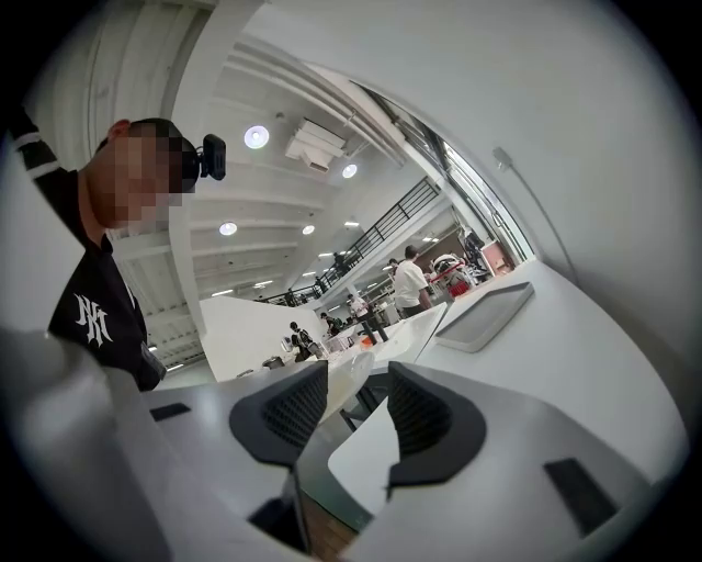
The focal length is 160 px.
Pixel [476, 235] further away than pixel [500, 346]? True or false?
true
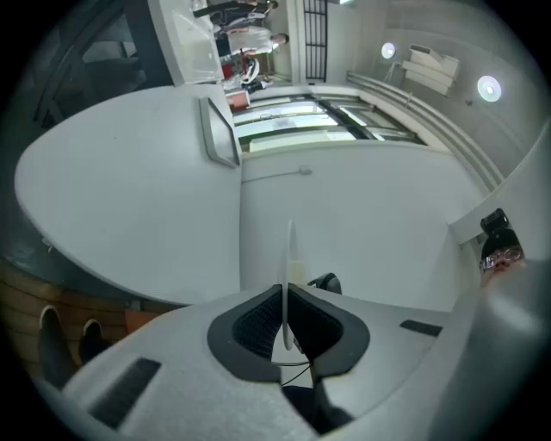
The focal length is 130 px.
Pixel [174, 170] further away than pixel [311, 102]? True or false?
false
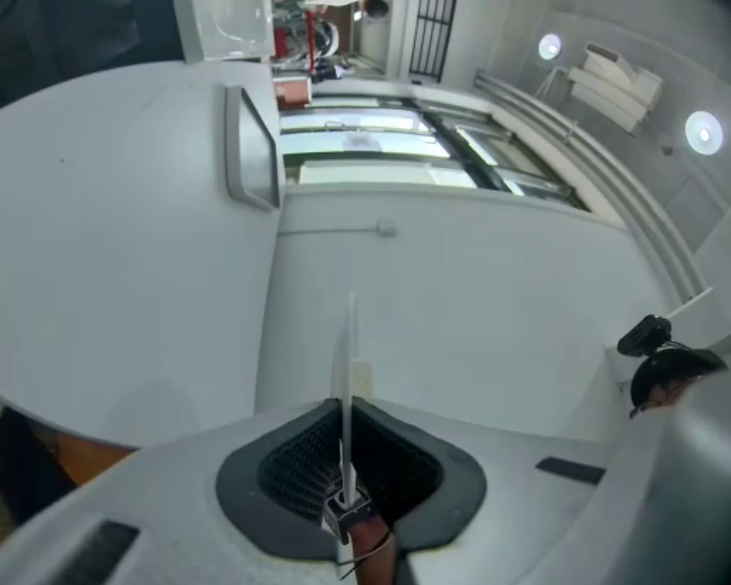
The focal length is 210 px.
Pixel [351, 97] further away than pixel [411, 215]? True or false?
true
